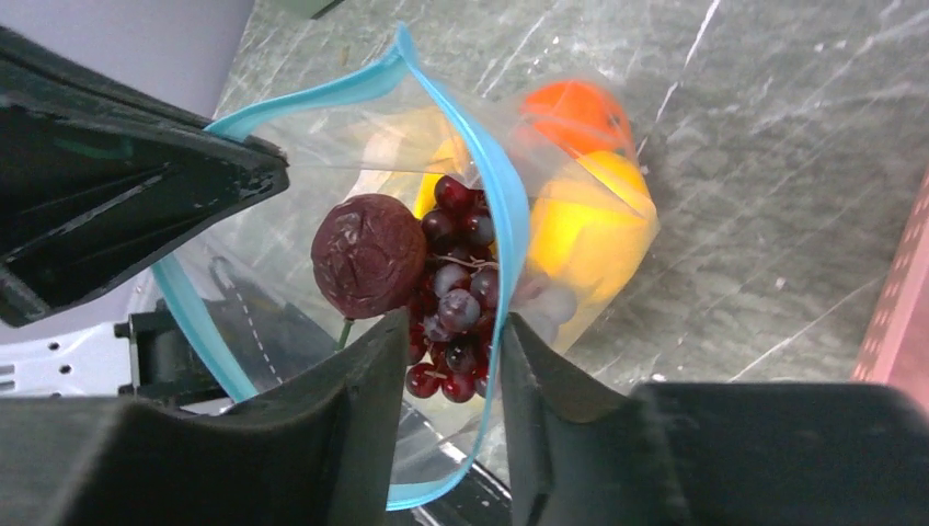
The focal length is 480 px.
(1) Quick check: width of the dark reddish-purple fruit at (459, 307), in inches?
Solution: 0.6 inches
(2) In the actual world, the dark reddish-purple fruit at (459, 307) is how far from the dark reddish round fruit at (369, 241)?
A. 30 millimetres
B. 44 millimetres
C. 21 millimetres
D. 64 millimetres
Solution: B. 44 millimetres
